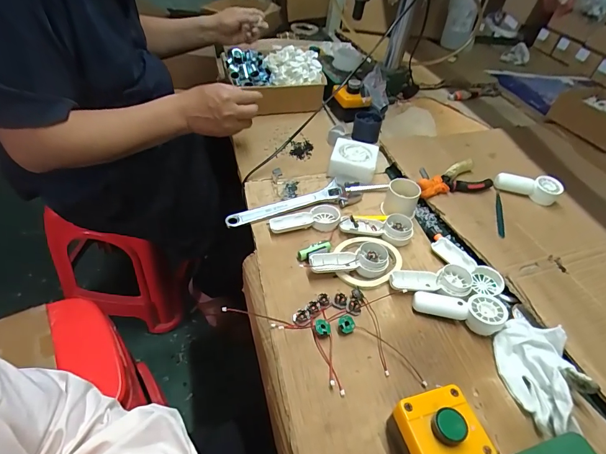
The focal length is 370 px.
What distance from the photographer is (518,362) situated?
1.435 ft

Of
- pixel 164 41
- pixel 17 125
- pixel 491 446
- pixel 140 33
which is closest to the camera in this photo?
pixel 491 446

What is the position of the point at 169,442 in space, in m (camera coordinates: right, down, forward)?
(-0.122, 0.196, 0.333)

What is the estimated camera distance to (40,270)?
1194 millimetres

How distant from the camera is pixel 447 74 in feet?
3.244

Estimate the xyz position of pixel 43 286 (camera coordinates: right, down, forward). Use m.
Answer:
(-0.852, 0.196, 1.198)

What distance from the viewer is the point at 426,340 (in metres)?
0.452

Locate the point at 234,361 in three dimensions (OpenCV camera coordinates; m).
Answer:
(-0.213, 0.419, 1.135)

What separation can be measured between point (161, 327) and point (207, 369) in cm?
19.5

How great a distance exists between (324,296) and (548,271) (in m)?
0.348

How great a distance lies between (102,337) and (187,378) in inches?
20.21

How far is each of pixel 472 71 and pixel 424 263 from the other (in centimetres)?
96.6

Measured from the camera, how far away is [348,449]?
1.173 feet

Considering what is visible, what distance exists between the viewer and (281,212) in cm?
58.4

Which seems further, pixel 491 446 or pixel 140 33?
pixel 140 33

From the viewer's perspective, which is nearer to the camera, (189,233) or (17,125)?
(17,125)

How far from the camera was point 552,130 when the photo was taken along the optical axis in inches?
35.33

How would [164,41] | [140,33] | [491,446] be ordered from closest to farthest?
[491,446], [140,33], [164,41]

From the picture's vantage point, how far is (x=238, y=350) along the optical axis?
1.142 metres

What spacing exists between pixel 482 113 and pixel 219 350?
101.5 centimetres

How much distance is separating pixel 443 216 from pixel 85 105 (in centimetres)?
60.6

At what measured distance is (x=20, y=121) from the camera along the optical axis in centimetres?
53.6

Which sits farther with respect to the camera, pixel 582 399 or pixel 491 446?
pixel 582 399
